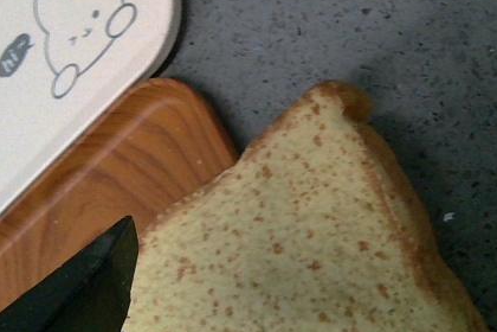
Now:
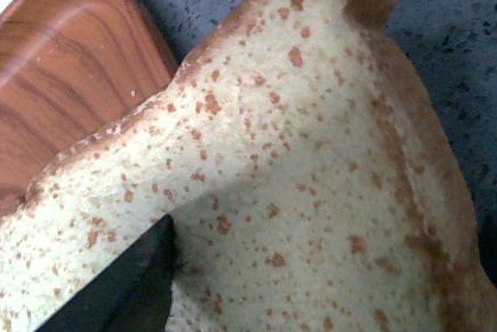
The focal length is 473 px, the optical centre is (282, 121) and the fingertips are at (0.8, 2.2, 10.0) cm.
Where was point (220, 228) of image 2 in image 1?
[275, 250]
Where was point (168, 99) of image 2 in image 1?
[237, 171]
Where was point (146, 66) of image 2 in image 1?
[208, 143]
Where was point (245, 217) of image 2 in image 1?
[292, 241]
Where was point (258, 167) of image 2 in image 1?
[298, 208]
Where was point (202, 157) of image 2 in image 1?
[261, 205]
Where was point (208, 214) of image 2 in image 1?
[266, 242]
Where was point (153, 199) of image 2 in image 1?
[223, 237]
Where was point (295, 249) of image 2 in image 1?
[326, 256]
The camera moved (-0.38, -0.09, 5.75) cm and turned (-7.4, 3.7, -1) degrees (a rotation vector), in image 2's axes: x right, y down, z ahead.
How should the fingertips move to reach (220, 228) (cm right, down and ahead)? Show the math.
Same point in image 1: (275, 250)
Lens distortion: small
With the camera's turn undone = (275, 250) rotated by (7.4, -3.7, 1) degrees = (243, 186)
Parallax in y = 186 - 228 = -42 px
Pixels from centre = 186 - 121 = 65 px
Depth = (focal length × move down - pixels from centre × move ahead) / parallax = (473 × (-0.09) - 65 × 5.75) / (-42) = (-42.57 - 373.75) / (-42) = -416.32 / (-42) = 9.9 cm
Right of the camera = (x - centre x) × depth / focal length = (220 - 282) × 9.9 / 473 = -1.3 cm
Down from the camera = (y - centre y) × depth / focal length = (228 - 121) × 9.9 / 473 = 2.2 cm
From the fingertips = (right, down, depth) - fingertips = (-1.3, 2.2, 9.9) - (0.8, 2.2, 10.0) = (-2.1, 0.0, -0.1) cm
If I closed now, would that point be between the fingertips? maybe
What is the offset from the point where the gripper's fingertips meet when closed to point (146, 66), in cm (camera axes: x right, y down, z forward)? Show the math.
Same point in image 1: (208, 143)
Lens distortion: small
With the camera's turn undone = (208, 143) rotated by (7.4, -3.7, 1) degrees = (176, 80)
Parallax in x = 176 - 146 = 30 px
Pixels from centre = 176 - 282 = -106 px
Depth = (focal length × move right - pixels from centre × move ahead) / parallax = (473 × (-0.38) - (-106) × 5.75) / 30 = (-179.74 - (-609.5)) / 30 = 429.76 / 30 = 14.3 cm
Right of the camera = (x - centre x) × depth / focal length = (146 - 282) × 14.3 / 473 = -4.1 cm
Down from the camera = (y - centre y) × depth / focal length = (66 - 121) × 14.3 / 473 = -1.7 cm
From the fingertips = (right, down, depth) - fingertips = (-4.1, -1.7, 14.3) - (0.8, 2.2, 10.0) = (-4.9, -3.9, 4.3) cm
If I closed now, would that point be between the fingertips? no
